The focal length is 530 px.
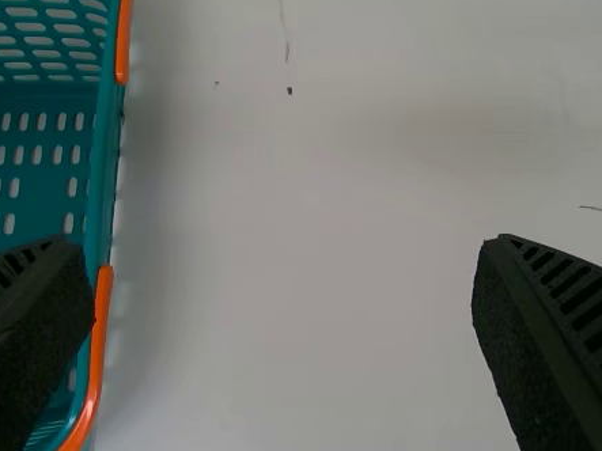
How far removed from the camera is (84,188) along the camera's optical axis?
20.87 inches

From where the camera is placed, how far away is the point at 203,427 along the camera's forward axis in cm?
35.6

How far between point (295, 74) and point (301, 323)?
0.644 feet

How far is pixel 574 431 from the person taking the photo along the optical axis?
70 millimetres

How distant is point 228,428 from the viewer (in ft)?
1.169

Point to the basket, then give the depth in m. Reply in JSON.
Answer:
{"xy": [101, 177], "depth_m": 0.333}

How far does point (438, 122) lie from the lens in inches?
16.44

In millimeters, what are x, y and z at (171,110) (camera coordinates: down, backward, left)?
(-89, -410, 100)

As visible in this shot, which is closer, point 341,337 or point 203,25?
point 341,337

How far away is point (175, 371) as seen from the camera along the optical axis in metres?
0.364

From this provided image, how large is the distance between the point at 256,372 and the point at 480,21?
1.119 feet

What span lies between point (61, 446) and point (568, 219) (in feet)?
1.229

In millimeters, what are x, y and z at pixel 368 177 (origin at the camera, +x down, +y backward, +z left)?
(-37, -404, -52)

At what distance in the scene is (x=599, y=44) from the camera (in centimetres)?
44.4

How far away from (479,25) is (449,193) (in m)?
0.157

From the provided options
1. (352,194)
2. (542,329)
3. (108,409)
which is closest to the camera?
(542,329)

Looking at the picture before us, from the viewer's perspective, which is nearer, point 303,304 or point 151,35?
point 303,304

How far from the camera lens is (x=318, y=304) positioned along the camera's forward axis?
0.379 m
